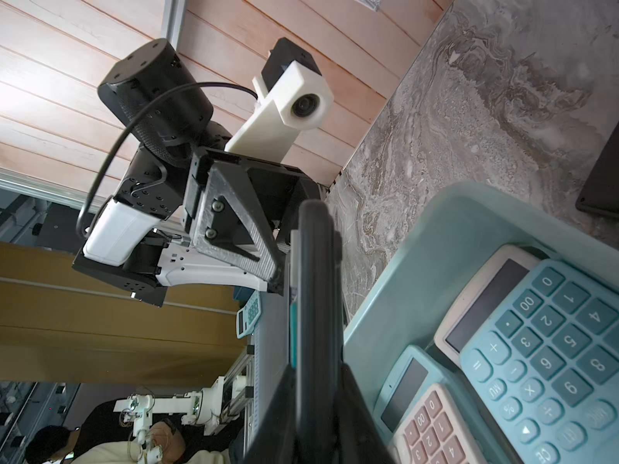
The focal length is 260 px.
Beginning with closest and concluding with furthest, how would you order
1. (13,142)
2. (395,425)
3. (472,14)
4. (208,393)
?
(395,425), (472,14), (13,142), (208,393)

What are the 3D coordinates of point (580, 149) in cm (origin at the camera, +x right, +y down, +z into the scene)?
(26.3, -7.4, 24.0)

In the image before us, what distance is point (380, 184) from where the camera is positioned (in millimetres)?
514

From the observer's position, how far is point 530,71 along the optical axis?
298 millimetres

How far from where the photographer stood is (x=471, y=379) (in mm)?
220

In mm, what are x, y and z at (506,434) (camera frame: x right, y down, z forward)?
(147, 141, 189)

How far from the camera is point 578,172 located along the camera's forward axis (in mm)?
237

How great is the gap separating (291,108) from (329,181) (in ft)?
1.86

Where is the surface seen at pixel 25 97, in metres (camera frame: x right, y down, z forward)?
(-0.564, -0.250, 0.533)

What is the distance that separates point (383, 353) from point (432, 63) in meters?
0.47

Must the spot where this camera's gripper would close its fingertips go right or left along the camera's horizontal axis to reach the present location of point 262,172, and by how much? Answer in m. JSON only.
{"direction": "left", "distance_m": 0.038}

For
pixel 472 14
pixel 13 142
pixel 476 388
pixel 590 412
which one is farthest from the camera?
pixel 13 142

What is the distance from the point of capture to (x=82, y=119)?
1.870ft

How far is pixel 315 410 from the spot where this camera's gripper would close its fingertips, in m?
0.04

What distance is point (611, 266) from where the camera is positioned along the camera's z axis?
4.33 inches

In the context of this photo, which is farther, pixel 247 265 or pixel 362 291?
pixel 362 291

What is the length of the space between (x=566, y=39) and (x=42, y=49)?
80.9cm

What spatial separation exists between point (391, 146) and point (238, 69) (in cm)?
34.8

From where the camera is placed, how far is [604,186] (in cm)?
20.6

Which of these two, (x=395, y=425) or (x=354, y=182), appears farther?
(x=354, y=182)

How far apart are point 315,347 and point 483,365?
22.3 cm

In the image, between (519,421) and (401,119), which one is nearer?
(519,421)

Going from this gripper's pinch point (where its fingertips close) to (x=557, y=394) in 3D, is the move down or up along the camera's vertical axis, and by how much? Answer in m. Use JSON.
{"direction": "down", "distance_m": 0.053}

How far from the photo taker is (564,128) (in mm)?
255

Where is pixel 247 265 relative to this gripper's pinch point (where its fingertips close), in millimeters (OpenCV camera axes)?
(-43, -30, 70)

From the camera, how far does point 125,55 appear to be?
0.51 metres

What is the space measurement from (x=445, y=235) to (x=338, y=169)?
52.3 centimetres
